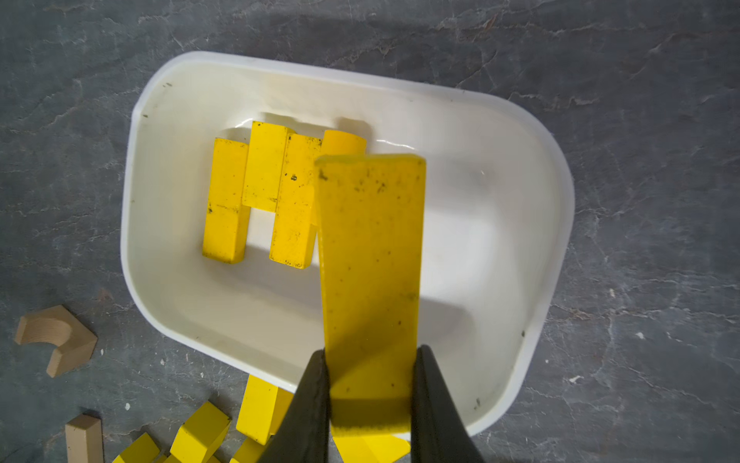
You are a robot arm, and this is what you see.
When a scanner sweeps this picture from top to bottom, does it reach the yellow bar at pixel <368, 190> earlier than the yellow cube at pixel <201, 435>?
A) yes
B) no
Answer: A
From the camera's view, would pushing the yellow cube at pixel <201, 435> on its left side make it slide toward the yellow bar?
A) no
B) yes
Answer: B
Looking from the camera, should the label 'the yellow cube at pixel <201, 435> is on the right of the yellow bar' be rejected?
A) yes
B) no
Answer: A
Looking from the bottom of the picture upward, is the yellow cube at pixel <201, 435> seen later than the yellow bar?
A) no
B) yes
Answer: A
